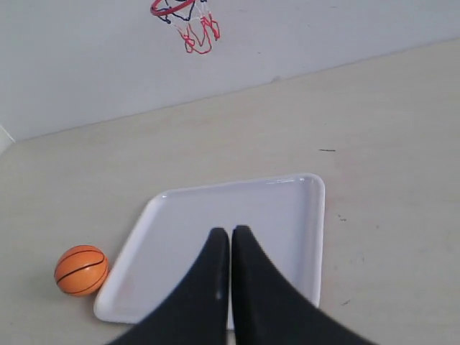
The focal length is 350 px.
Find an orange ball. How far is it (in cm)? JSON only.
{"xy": [81, 270], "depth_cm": 41.1}
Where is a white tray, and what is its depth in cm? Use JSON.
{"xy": [316, 238], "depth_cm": 36.5}
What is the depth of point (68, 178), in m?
0.718
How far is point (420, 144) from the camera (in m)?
0.418
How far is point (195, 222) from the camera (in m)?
0.463
